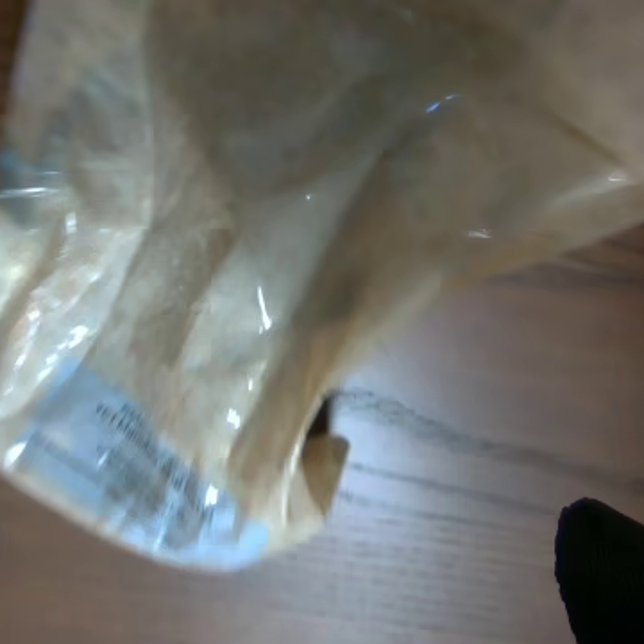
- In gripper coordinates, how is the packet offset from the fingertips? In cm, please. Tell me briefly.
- Roughly 0.4 cm right, 4.7 cm up and 6.2 cm forward.
